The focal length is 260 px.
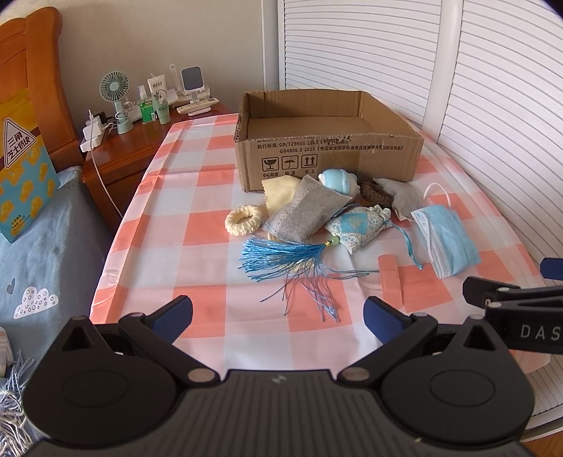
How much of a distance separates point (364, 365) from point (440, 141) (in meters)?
0.60

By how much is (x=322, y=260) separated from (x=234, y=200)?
147mm

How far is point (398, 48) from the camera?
481mm

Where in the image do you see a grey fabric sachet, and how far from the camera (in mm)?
[303,214], 272 mm

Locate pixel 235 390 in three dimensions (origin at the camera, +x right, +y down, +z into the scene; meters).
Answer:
(-0.010, 0.036, 0.054)

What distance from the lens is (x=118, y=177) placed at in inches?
23.28

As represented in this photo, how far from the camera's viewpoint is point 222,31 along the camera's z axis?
0.79 meters

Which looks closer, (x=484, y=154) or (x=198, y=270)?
(x=198, y=270)

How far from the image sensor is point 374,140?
29.9 cm

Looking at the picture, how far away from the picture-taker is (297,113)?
50.1cm

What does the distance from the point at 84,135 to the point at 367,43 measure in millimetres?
884

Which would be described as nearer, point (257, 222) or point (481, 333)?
point (481, 333)

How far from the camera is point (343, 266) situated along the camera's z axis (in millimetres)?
257

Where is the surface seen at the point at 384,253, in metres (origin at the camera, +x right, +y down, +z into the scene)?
(0.115, 0.019, 0.267)

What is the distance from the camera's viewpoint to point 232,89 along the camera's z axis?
992 mm

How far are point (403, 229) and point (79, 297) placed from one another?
56.1 centimetres

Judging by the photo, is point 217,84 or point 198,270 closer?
point 198,270

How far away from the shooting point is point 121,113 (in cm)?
66.1
